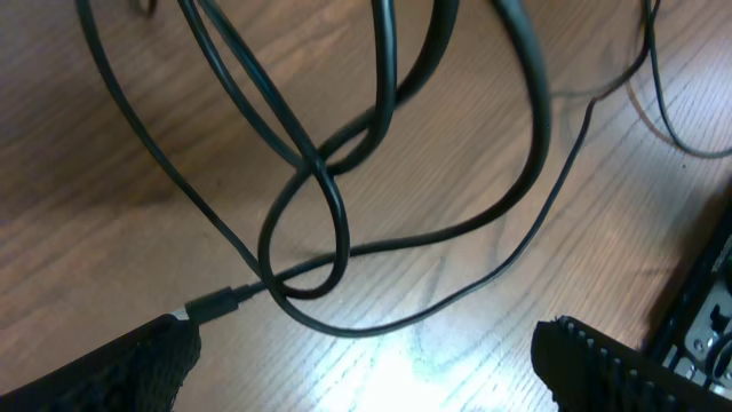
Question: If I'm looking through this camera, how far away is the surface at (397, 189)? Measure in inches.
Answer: 11.6in.

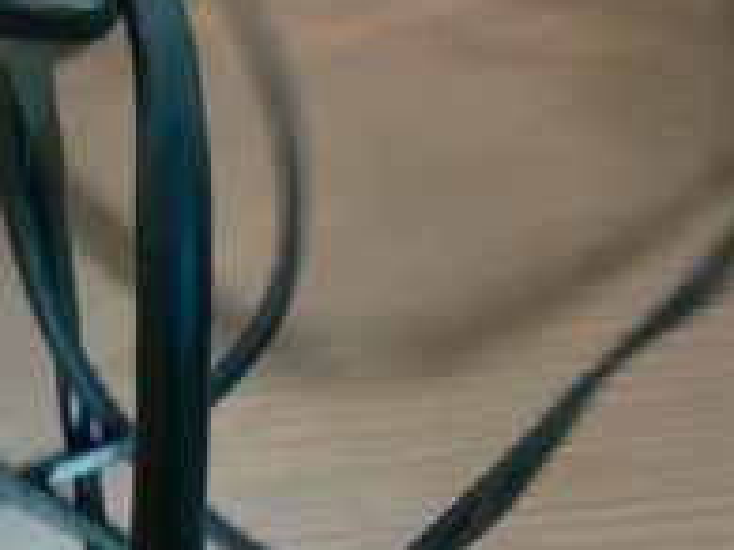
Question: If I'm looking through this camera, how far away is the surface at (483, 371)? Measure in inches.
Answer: 13.9in.

